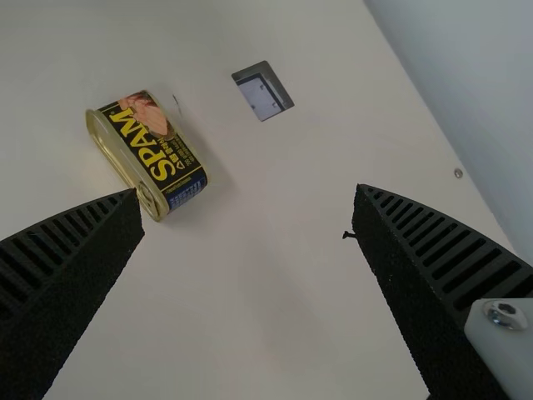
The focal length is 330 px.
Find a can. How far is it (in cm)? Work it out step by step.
Pixel: (151, 153)
Endpoints: (112, 102), (185, 201)
Span in the image = √((185 − 112)² + (201 − 102)²) = 123 px
True span ≈ 9.5 cm
Distance = focal length × true span / span in the image = 330 × 9.5 / 123 = 25.5 cm
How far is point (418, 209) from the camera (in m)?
0.10
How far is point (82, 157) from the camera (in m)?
0.28
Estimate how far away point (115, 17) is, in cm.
31.9
